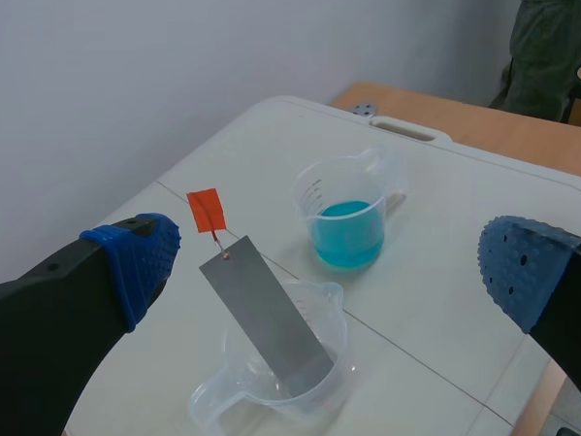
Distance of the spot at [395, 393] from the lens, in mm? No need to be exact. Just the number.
308
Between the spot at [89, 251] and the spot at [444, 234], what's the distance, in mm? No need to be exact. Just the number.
378
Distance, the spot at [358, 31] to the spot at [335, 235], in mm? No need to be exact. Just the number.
768
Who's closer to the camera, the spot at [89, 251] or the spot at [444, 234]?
spot at [89, 251]
